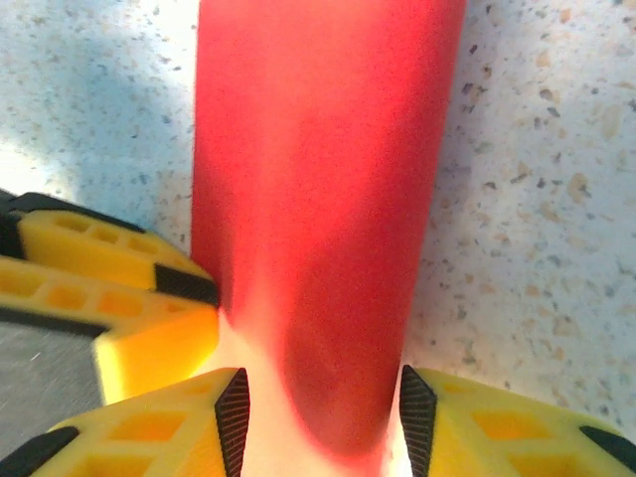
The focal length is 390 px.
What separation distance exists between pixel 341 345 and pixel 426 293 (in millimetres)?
26

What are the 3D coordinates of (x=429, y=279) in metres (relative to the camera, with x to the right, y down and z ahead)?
(0.027, 0.009, 0.097)

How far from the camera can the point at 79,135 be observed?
0.167 metres

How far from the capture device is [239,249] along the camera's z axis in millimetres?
120

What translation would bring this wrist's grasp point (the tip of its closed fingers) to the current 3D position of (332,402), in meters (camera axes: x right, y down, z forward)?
(0.002, 0.010, 0.015)

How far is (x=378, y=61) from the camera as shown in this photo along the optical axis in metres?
0.083

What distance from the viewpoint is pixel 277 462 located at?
0.416 feet

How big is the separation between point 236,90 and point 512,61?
7.1 cm

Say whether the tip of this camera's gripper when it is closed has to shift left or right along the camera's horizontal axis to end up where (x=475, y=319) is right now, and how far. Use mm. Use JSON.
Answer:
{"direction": "right", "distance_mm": 36}

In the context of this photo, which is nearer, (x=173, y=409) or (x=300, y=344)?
(x=173, y=409)

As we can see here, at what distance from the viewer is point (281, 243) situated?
4.26 inches

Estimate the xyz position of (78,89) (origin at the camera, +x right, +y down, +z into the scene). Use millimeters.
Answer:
(-101, -64, 161)

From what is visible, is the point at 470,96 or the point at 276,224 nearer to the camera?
the point at 470,96

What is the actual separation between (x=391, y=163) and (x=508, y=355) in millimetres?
52

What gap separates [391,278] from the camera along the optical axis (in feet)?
0.312

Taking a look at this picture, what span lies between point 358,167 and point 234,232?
1.93 inches

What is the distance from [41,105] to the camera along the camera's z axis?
0.589 ft

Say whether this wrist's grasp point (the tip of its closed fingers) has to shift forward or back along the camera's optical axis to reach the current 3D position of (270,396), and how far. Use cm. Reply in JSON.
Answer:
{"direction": "forward", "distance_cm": 2.9}

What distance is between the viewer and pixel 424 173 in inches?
3.46

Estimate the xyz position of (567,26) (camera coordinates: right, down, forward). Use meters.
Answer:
(0.047, -0.041, 0.073)

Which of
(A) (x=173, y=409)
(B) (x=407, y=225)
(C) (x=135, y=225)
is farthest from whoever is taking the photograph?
(C) (x=135, y=225)

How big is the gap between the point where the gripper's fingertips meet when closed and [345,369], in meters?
0.012

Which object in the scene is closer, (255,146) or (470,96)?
(470,96)

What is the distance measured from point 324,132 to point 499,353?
0.067 m

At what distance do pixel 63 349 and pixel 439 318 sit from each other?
0.087m

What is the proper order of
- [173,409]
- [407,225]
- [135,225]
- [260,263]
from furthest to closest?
1. [135,225]
2. [260,263]
3. [407,225]
4. [173,409]

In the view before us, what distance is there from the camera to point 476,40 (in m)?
0.082
